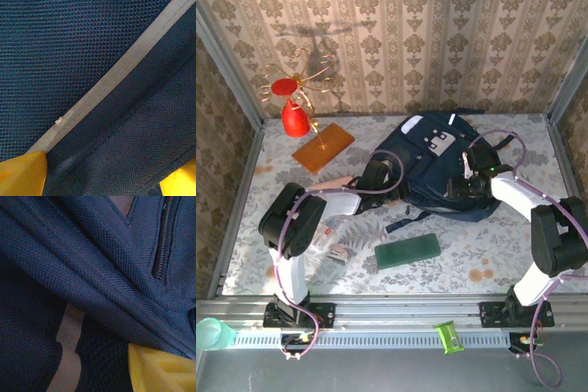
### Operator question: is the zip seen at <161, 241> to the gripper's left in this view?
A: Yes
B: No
B

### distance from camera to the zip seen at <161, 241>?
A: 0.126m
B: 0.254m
A

